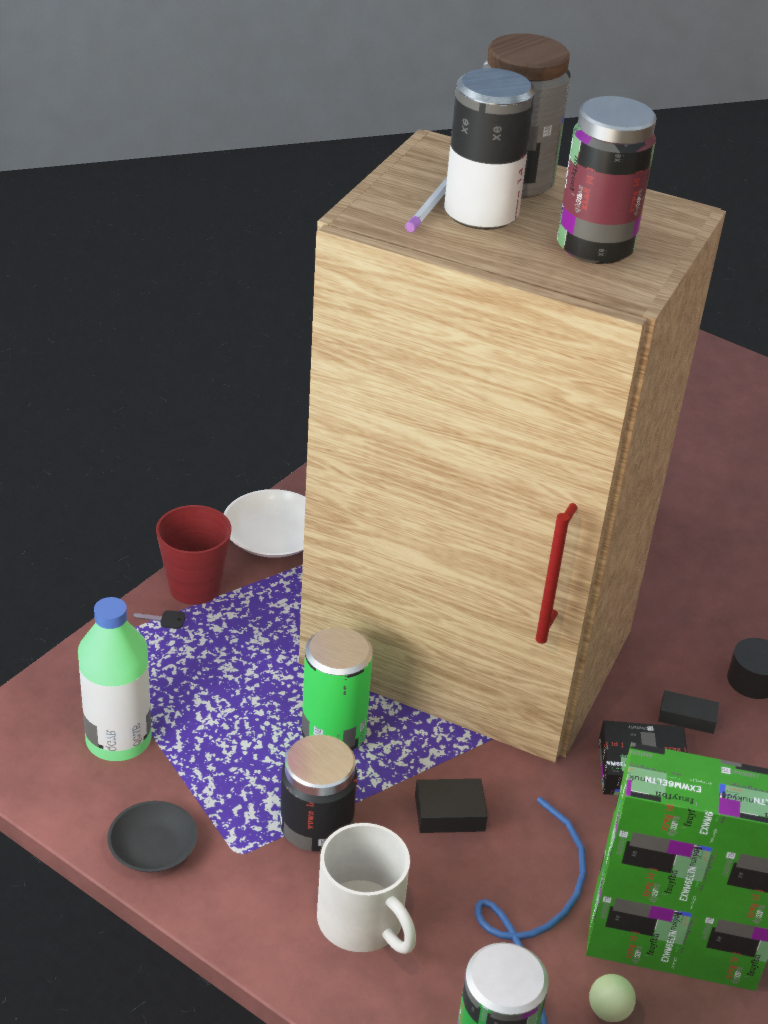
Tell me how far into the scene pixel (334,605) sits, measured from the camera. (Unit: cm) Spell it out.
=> One hundred fifty-seven centimetres.
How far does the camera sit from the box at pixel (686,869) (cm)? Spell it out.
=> One hundred twenty-nine centimetres.
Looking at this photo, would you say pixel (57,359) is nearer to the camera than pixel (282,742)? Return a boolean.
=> False
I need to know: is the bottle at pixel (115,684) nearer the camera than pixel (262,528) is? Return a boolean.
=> True
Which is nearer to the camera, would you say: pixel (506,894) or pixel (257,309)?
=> Pixel (506,894).
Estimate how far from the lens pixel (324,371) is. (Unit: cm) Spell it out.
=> One hundred forty centimetres.
